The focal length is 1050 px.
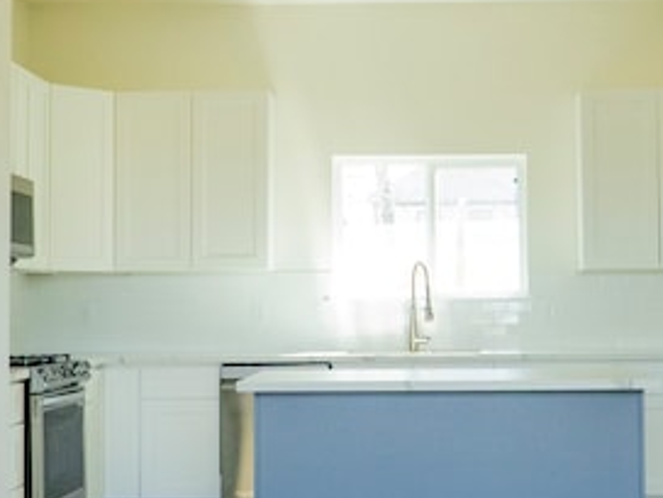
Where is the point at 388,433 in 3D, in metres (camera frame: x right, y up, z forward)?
(0.22, -0.70, 4.00)

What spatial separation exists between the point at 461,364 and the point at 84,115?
252 centimetres

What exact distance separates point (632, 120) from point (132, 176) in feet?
9.51

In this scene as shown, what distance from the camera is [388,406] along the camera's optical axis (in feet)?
13.1

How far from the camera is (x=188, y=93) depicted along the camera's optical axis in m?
6.14

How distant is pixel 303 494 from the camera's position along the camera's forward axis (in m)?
4.02

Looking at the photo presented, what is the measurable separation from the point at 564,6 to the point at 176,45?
2368 millimetres

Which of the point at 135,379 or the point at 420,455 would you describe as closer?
the point at 420,455

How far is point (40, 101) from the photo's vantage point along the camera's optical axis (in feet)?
18.7

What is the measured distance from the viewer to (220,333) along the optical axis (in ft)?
20.8

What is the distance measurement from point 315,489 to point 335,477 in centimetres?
9

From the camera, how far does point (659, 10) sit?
6.26 metres

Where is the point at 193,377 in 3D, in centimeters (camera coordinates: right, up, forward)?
(-75, -70, 585)

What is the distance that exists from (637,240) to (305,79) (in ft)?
7.23

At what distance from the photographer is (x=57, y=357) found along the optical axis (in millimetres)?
5315

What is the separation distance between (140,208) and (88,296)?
2.20ft

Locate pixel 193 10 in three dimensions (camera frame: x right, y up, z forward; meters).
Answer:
(-0.83, 1.45, 6.49)

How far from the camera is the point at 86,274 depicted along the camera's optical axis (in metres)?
6.40

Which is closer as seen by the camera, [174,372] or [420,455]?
[420,455]

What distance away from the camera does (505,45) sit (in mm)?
6355
